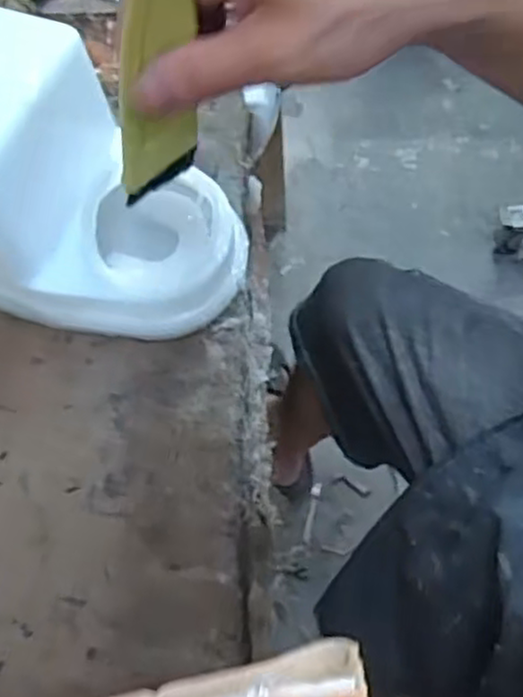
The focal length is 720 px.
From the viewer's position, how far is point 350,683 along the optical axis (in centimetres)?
16.8

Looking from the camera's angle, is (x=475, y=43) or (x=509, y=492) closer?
(x=475, y=43)

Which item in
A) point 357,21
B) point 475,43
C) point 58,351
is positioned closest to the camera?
point 357,21

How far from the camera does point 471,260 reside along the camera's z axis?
3.818ft

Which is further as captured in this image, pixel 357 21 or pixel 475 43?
pixel 475 43

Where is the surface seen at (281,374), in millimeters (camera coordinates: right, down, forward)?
(28, 29, 1051)

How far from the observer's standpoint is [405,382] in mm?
577

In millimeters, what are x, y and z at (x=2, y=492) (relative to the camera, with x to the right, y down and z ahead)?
(-121, 63, 355)

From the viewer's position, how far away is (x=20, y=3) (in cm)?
43.2

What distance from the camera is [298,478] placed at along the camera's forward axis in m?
0.997

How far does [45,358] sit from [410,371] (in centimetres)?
29.9

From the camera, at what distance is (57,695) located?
32.4 cm

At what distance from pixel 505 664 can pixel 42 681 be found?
0.936ft

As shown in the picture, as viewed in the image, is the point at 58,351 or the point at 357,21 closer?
the point at 357,21

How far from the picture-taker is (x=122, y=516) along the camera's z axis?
0.349 m

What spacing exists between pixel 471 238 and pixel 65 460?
3.116ft

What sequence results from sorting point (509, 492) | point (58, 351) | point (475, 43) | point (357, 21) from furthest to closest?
point (509, 492), point (58, 351), point (475, 43), point (357, 21)

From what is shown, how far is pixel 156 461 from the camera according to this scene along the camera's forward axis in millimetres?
356

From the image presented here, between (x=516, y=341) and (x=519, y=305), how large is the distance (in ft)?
2.089

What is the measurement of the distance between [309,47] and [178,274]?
0.483 ft

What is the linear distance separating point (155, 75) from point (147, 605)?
0.734 feet

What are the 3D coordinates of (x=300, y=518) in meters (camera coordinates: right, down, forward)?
(0.052, 0.217, 1.033)

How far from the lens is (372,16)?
23.2 centimetres
